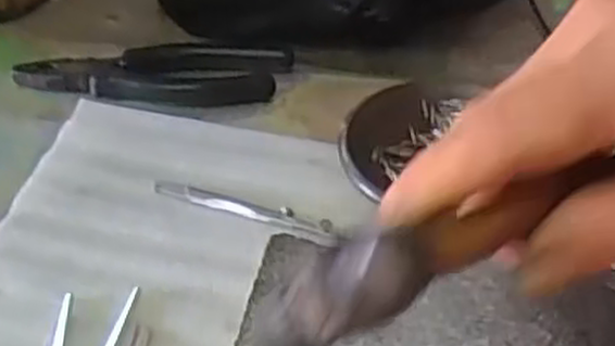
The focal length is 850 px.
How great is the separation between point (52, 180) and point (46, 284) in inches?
2.83

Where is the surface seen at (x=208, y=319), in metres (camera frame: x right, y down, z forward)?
(-0.047, 0.069, 0.393)

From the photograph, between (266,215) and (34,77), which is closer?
(266,215)

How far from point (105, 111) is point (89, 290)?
0.132 m

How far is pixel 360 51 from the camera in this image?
1.873 ft

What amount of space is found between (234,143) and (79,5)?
0.211 meters

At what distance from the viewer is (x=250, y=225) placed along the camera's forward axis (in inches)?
17.18

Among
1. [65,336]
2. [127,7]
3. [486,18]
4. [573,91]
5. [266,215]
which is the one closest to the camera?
[573,91]

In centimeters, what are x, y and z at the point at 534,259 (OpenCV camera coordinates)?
(5.5, 2.1, 20.9)

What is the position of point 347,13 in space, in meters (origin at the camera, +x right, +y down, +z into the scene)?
(0.025, -0.102, 0.548)

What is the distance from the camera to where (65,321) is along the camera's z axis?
38.7 centimetres

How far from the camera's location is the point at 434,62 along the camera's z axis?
571mm

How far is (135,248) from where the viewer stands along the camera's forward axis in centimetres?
42.2

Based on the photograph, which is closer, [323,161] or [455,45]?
[323,161]

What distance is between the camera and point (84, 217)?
0.436 metres

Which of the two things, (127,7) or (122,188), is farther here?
(127,7)

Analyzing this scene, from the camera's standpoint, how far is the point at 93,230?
43.0 centimetres

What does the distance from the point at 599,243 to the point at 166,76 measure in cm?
35.4

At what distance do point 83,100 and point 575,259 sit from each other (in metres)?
0.356

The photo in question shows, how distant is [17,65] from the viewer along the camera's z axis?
524 mm

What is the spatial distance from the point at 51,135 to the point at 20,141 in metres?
0.020

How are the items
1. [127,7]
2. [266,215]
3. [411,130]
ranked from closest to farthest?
1. [266,215]
2. [411,130]
3. [127,7]

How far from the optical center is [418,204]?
0.202 m
